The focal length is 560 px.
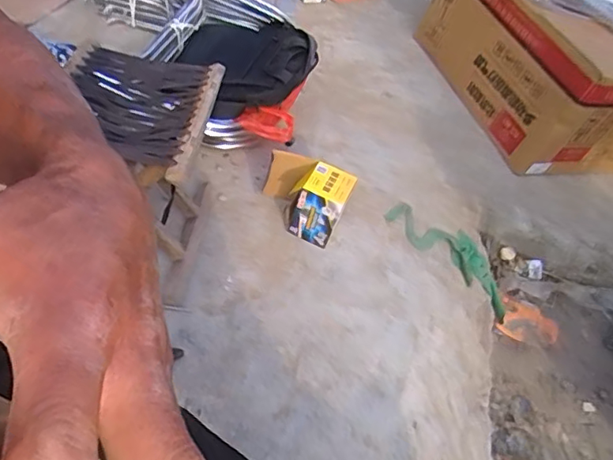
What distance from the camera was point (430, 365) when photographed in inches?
39.51

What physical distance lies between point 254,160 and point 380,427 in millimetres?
624

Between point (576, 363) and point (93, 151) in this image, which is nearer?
point (93, 151)

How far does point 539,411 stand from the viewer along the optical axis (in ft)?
4.03

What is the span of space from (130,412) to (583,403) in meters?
1.32

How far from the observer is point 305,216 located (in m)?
1.08

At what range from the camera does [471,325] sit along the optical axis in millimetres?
1166

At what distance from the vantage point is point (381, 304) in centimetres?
105.0

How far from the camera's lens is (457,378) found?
1024 millimetres

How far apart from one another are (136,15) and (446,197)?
3.344 feet

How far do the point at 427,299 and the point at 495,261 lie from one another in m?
0.44

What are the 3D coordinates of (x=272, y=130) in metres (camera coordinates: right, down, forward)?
(-0.074, -0.211, 1.176)

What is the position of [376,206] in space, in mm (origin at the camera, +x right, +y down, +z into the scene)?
(152, -52, 1246)

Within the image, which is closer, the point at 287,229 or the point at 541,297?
the point at 287,229

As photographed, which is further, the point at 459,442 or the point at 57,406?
the point at 459,442

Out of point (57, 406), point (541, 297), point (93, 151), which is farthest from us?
point (541, 297)

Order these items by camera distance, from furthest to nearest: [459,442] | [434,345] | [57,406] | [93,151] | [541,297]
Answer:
[541,297] → [434,345] → [459,442] → [93,151] → [57,406]

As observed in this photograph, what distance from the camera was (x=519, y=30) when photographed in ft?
5.18

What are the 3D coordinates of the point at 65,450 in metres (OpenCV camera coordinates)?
(-0.061, 0.056, 0.137)

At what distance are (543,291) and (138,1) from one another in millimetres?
1345

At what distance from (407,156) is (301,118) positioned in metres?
0.28

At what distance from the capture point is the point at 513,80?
5.070 feet

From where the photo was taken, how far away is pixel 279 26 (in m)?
1.38
